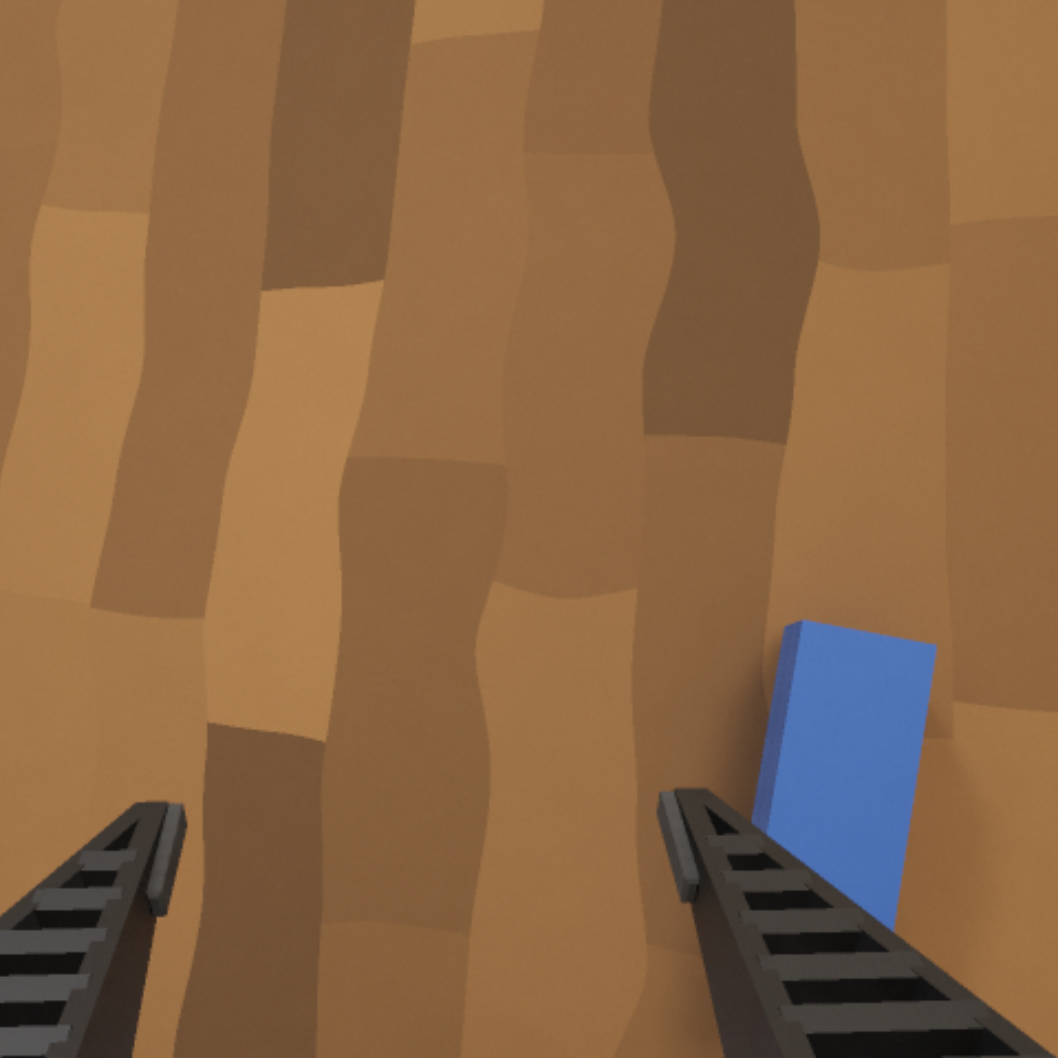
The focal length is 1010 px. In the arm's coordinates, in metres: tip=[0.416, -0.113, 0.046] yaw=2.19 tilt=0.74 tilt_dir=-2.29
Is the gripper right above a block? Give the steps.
Block: pixel (845, 757)
Spot straight below the gripper: (518, 750)
Error right in the picture ~ 0.070 m
Error up in the picture ~ -0.001 m
Picture right, in the arm's axes = (cos(yaw), sin(yaw)) = (cos(2.19), sin(2.19)) = (-0.580, 0.814)
Picture up, in the arm's axes = (-sin(yaw), cos(yaw)) = (-0.814, -0.580)
Move = error right * picture right + error up * picture up = 0.070 * (-0.580, 0.814) + (-0.001) * (-0.814, -0.580) = (-0.040, 0.058) m
New position = tip + move = (0.416, -0.113) + (-0.040, 0.058) = (0.376, -0.055) m
Distance to move = sqrt((-0.040)**2 + 0.058**2) = 0.070 m
Lined up (within 0.02 m)? 0.070 >= 0.02, so no
